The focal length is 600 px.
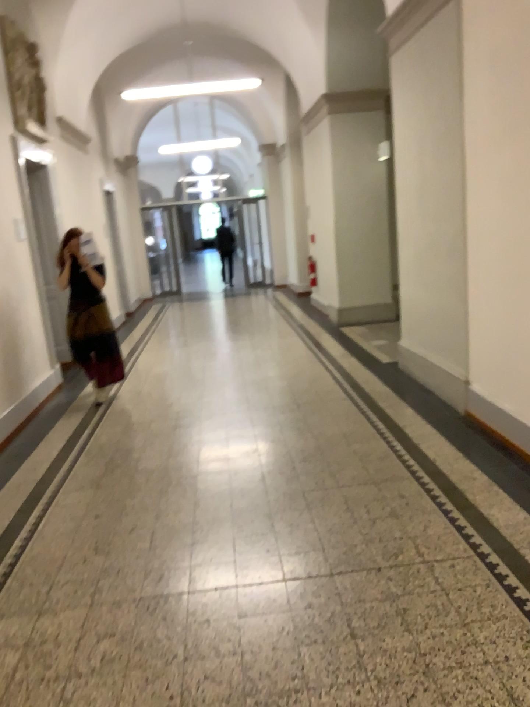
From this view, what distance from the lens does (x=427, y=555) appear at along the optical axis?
8.47ft

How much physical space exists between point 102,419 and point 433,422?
105 inches

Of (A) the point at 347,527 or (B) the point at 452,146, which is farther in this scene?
(B) the point at 452,146

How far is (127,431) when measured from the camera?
4652mm

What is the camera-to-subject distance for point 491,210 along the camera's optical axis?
3.59 metres

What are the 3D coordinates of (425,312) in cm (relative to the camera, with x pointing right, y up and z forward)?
(130, 32, 486)

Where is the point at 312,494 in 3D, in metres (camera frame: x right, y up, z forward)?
(0.25, -0.79, 3.28)

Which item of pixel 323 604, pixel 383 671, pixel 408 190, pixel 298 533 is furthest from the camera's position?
pixel 408 190

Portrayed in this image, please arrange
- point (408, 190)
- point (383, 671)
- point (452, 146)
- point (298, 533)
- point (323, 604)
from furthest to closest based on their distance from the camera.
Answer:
point (408, 190) → point (452, 146) → point (298, 533) → point (323, 604) → point (383, 671)

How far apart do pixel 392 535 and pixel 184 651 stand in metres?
1.11

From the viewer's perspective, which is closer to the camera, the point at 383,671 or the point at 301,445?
the point at 383,671

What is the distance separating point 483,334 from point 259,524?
1.94 meters

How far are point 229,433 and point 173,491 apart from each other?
3.15ft

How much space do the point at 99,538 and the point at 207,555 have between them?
2.03ft

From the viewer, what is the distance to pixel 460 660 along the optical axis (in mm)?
1966

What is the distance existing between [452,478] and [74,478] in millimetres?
2322

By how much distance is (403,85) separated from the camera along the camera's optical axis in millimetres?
4621

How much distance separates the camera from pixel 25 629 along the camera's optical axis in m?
2.33

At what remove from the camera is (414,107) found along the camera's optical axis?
178 inches

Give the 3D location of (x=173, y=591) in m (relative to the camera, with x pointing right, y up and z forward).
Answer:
(-0.39, -1.00, 2.49)

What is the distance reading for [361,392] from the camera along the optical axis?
16.3 feet

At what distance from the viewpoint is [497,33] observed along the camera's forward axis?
341cm
